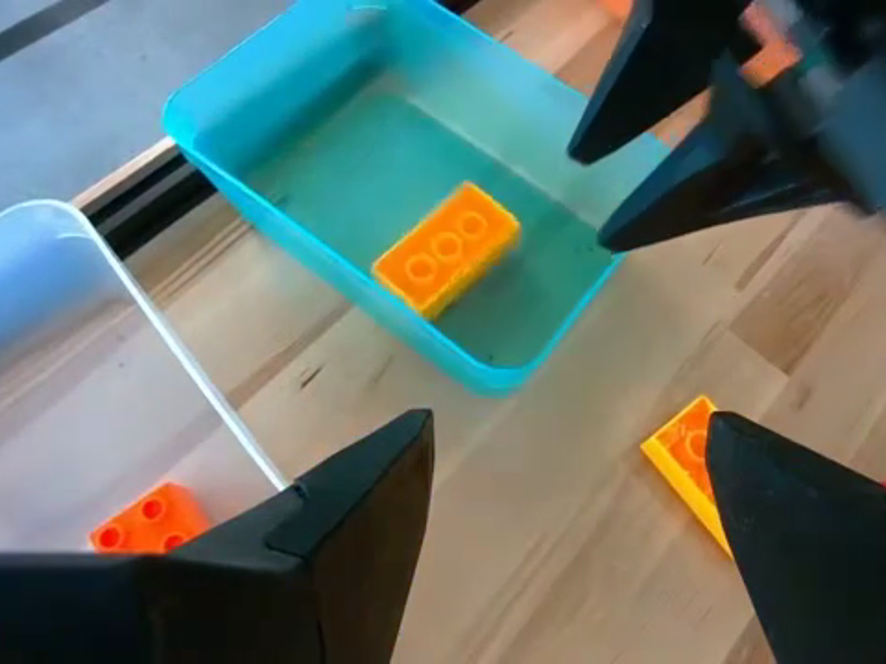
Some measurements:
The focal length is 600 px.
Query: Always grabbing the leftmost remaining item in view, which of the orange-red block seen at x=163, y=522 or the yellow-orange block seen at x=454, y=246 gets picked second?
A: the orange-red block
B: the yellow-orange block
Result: B
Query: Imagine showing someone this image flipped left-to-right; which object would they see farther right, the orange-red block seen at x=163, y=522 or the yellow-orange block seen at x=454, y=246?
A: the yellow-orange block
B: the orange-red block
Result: B
